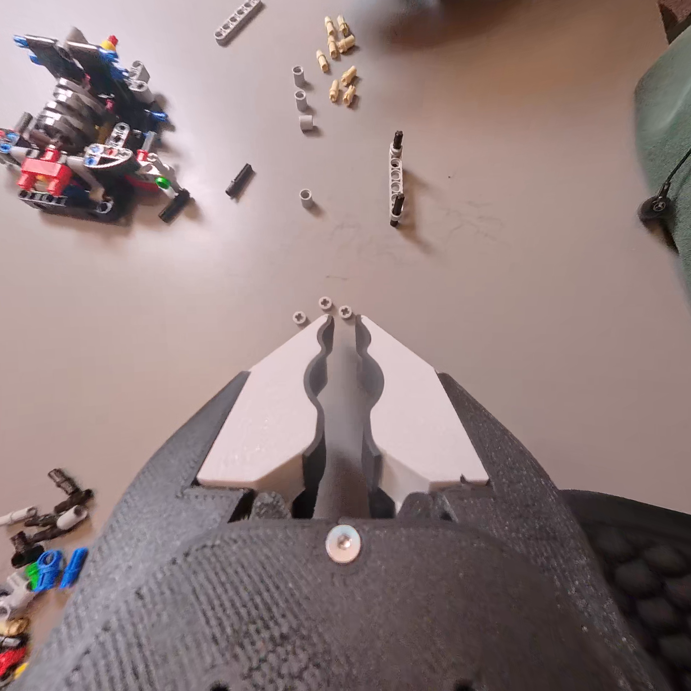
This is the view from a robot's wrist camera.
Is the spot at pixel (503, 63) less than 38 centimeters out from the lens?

Yes.

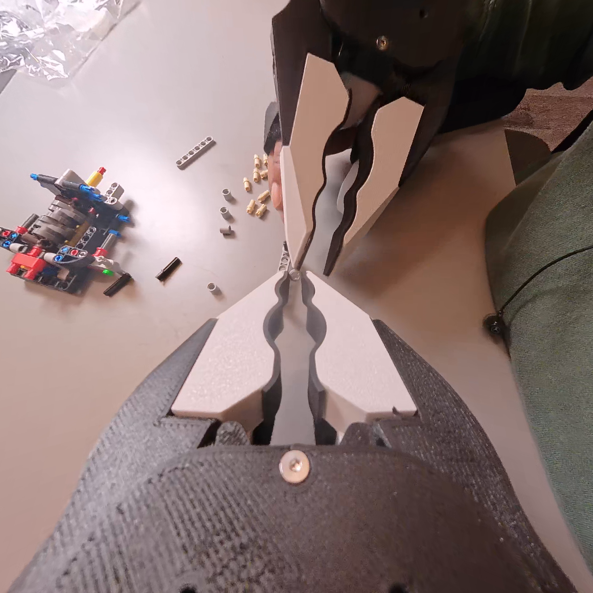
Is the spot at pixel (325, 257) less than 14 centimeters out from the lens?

No.

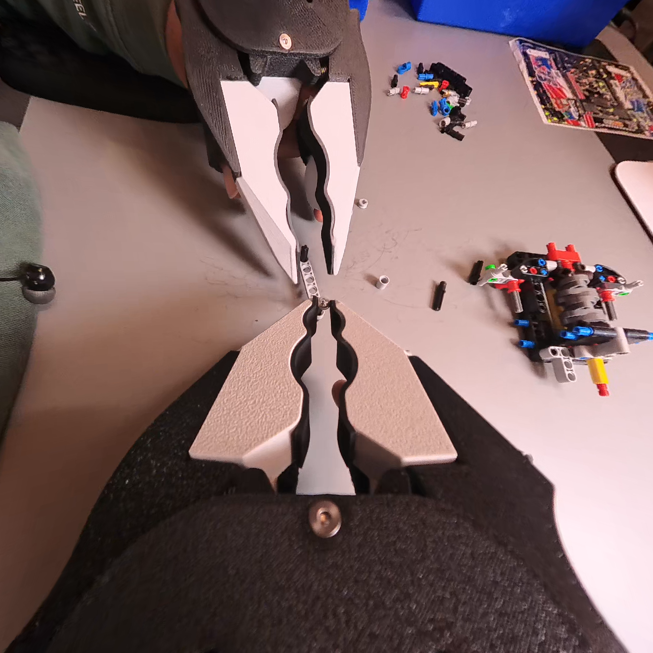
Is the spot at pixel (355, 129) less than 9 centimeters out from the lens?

No.

